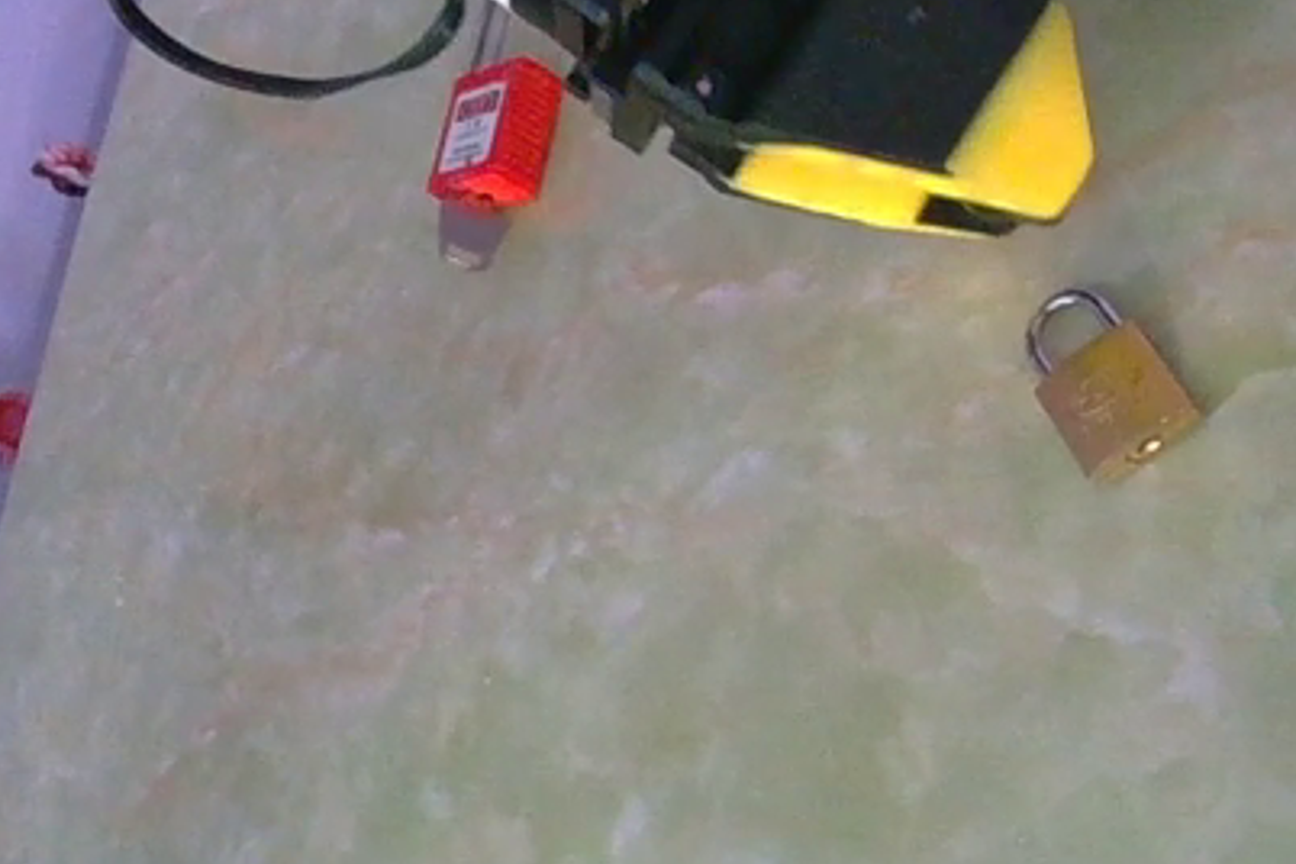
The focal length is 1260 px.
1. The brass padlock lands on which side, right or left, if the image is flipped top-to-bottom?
right
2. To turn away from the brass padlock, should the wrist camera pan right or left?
left
